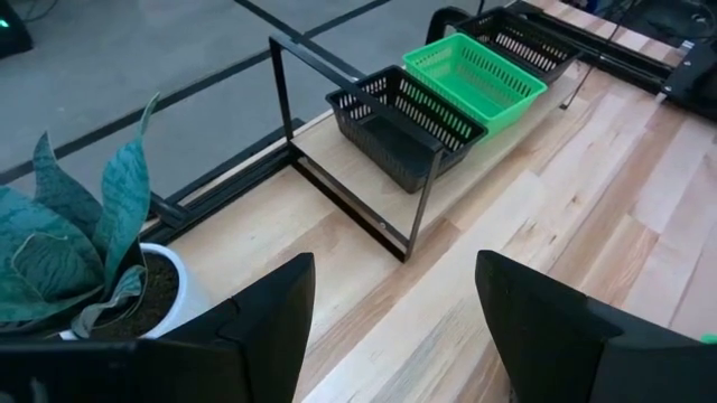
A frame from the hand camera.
Q: Let me check the distance from the point at (x=173, y=157) to the point at (x=143, y=20). Report lengths in millimetres. Number only.
A: 1252
Q: What's the depth of the point at (x=388, y=224) in this frame? Report lengths in millimetres. Number only.
A: 390
Q: Using depth, how far is the point at (x=84, y=63) from the point at (x=618, y=115)? Report lengths in millimetres. Number only.
A: 2452
Q: From the point at (x=608, y=168), how far is the point at (x=539, y=143)? Report lengths in millimetres. Number only.
A: 100
Q: depth from camera for the point at (x=173, y=157)
Report lengths in millimetres. Number only.
A: 1606
